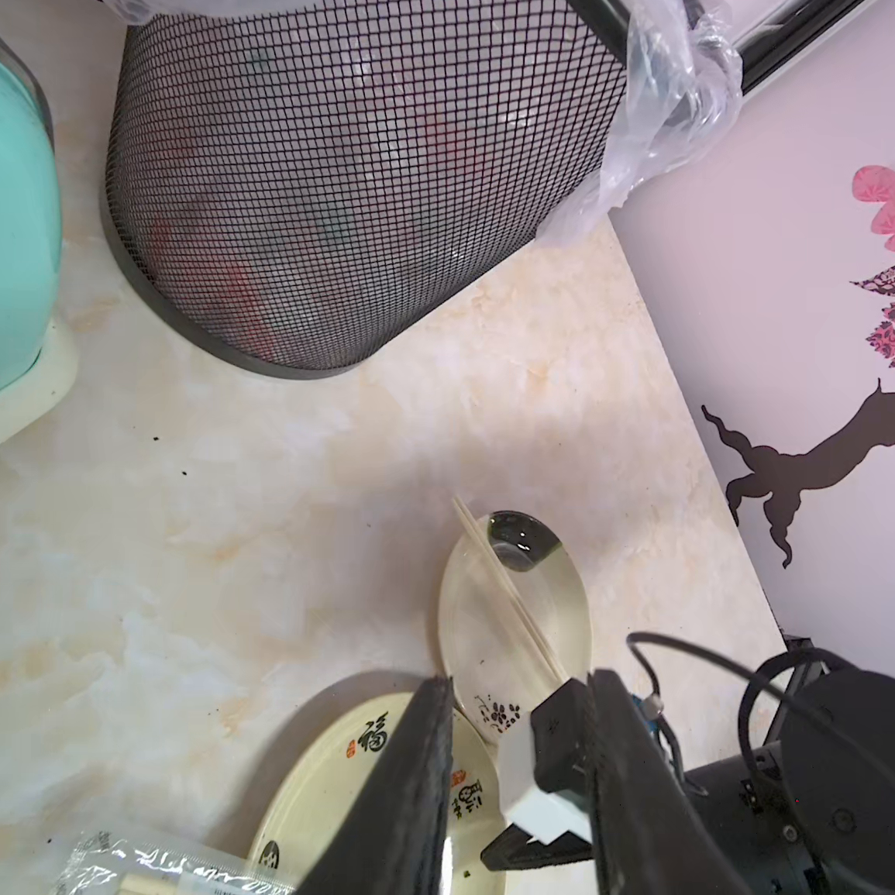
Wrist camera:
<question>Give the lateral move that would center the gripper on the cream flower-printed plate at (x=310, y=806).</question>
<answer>9.9 cm to the left</answer>
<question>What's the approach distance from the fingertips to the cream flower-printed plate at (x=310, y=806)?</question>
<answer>8.1 cm</answer>
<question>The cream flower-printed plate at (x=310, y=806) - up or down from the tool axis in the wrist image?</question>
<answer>down</answer>
